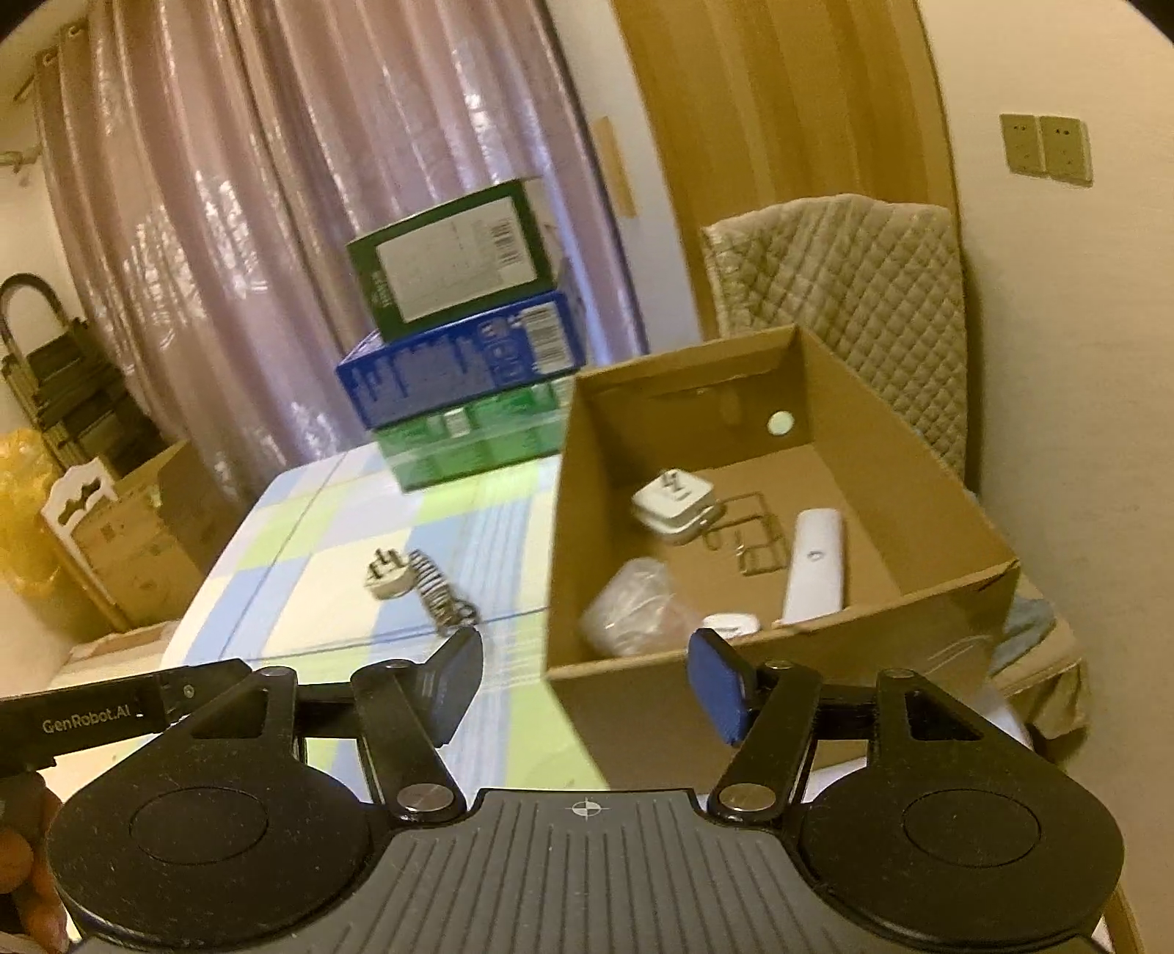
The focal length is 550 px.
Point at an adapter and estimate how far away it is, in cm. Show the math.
Pixel: (387, 579)
Endpoints: (391, 549), (391, 599)
Size in the image = 599 - 549 = 50 px
True size ≈ 4.9 cm
Distance from the camera = focal length × true size / size in the image = 550 × 4.9 / 50 = 53.9 cm
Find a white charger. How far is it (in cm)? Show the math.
Pixel: (672, 505)
Endpoints: (648, 528), (709, 482)
Size in the image = √((709 - 648)² + (528 - 482)²) = 76 px
True size ≈ 6.6 cm
Distance from the camera = focal length × true size / size in the image = 550 × 6.6 / 76 = 47.8 cm
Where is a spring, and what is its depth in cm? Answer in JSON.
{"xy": [441, 599], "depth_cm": 43.3}
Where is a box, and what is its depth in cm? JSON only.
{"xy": [918, 528], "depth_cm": 29.1}
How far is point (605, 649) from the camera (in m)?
0.286
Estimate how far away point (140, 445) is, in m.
1.549
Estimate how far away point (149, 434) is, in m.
1.602
